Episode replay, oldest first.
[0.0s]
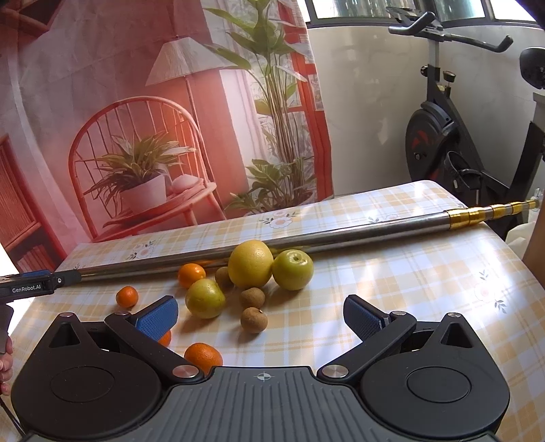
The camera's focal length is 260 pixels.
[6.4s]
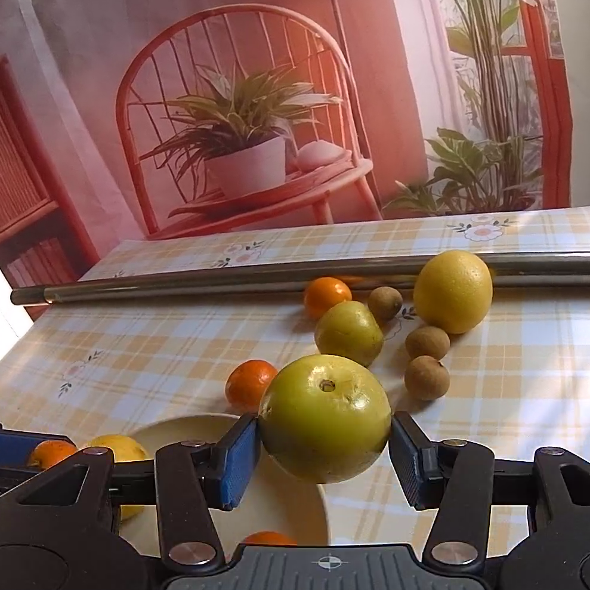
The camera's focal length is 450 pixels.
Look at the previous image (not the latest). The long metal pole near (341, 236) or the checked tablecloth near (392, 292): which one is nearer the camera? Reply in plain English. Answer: The nearer one is the checked tablecloth.
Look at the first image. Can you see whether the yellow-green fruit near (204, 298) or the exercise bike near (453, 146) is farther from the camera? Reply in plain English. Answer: The exercise bike.
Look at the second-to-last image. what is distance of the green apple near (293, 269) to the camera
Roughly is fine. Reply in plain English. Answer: About 274 millimetres.
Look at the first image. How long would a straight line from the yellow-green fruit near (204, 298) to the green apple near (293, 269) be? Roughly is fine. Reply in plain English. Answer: They're about 102 millimetres apart.
